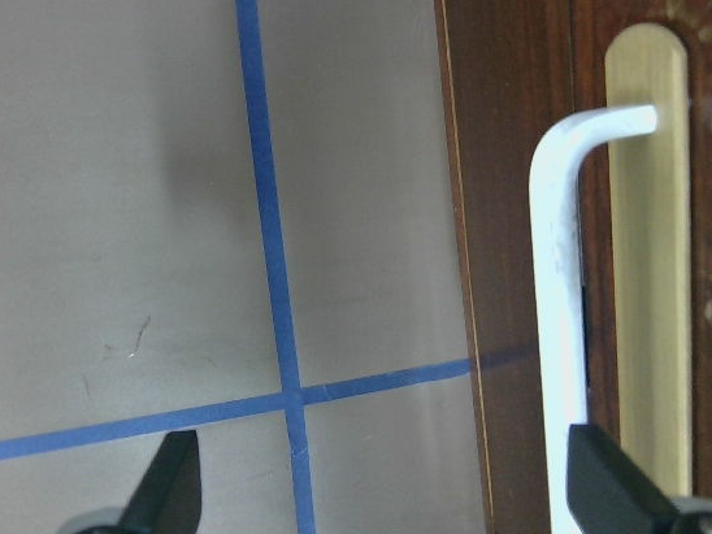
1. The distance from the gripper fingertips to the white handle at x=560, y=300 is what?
Around 6.3 cm.
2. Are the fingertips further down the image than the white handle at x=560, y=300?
Yes.
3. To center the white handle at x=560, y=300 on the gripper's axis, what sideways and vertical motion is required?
Right 5.1 cm, then up 3.5 cm.
